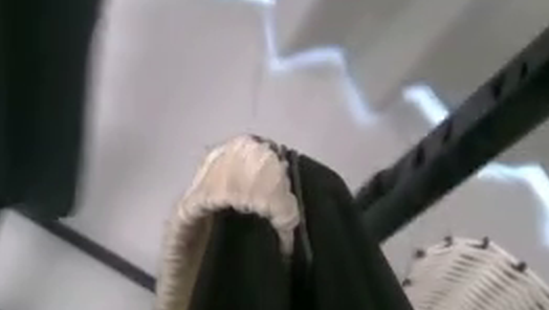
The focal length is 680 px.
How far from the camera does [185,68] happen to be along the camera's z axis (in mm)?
1084

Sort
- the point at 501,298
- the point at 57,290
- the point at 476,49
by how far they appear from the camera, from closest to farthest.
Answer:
the point at 501,298
the point at 57,290
the point at 476,49

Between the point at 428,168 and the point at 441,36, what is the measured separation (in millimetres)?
674

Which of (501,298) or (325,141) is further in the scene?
(325,141)

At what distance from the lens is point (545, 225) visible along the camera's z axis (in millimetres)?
1211

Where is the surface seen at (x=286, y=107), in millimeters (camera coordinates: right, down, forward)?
(16, -76, 1120)

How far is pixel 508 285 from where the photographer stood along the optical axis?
0.563m

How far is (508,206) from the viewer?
1.197 m

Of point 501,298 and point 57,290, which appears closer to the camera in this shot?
point 501,298

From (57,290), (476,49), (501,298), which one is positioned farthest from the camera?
(476,49)

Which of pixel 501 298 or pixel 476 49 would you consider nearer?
pixel 501 298

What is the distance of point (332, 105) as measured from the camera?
3.791ft

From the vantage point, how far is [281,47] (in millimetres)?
1154

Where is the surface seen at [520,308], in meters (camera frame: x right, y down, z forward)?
(0.200, 0.126, 0.564)

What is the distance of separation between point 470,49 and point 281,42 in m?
0.298

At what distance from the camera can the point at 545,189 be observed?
4.028 ft

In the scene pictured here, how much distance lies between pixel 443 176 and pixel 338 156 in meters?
0.715

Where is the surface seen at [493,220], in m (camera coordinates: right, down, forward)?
(0.366, 0.112, 1.172)

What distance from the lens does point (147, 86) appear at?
3.415 feet

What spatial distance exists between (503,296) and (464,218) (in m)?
0.596

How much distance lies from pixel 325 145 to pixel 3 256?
1.749 feet

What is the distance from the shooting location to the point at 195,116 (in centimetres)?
104.7

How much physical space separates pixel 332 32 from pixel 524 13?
0.954ft
